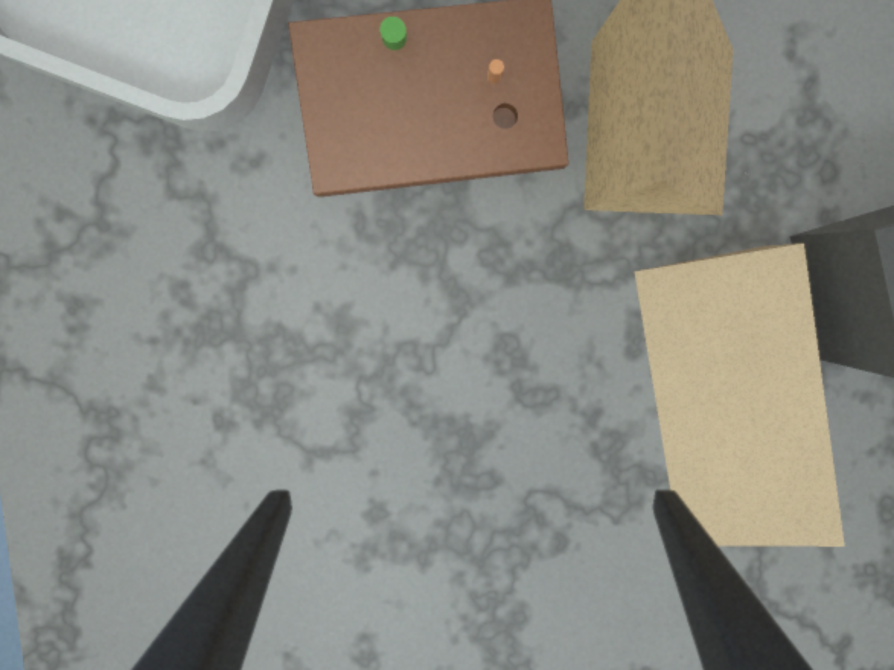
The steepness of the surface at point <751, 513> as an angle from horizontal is 27 degrees.
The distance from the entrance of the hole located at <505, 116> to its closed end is 0.008m.
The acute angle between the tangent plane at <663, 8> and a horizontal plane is 90 degrees.
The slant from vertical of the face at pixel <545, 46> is 90 degrees.
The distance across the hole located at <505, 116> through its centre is 0.010m.
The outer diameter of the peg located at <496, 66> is 0.006m.
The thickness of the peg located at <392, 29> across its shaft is 0.010m.
